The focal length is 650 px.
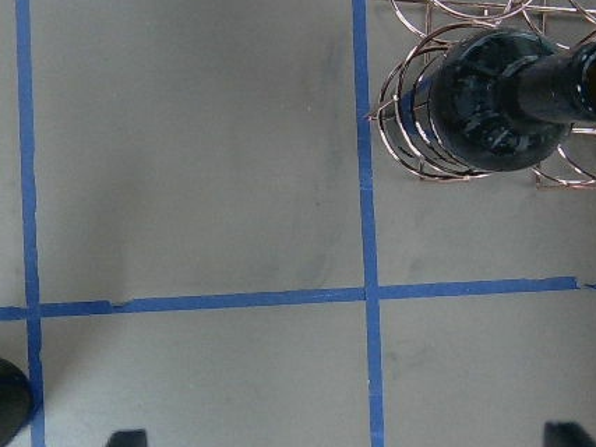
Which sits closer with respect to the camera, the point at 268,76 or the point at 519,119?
the point at 519,119

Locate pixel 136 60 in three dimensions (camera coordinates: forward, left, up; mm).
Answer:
(461, 117, 117)

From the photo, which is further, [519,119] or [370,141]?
[370,141]

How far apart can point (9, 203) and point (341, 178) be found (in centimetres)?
23.9

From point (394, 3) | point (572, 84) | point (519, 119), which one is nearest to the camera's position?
point (572, 84)

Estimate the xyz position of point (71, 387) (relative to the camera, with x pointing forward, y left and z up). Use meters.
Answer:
(0.470, 0.163, -0.118)

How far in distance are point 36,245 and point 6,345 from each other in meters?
0.075

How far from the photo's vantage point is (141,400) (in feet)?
1.548

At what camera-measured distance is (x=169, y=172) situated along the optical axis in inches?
18.33

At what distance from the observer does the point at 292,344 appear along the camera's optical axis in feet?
1.558

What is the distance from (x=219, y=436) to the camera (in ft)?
1.559

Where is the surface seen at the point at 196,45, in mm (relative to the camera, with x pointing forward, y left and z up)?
(463, 74, 129)

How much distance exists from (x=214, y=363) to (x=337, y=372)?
9.0 centimetres

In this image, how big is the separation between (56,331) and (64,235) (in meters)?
0.070

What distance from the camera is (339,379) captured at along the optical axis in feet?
1.566

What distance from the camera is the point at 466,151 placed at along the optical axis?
31.7 cm

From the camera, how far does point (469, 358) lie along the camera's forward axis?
0.481 m

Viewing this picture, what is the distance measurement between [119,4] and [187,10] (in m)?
0.049

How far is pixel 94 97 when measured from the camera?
461 mm

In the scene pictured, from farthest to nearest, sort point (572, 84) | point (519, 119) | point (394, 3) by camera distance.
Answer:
point (394, 3) > point (519, 119) > point (572, 84)

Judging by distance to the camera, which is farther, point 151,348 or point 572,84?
point 151,348

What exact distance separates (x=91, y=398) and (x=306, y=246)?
190 millimetres

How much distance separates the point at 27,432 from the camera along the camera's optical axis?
0.470 meters
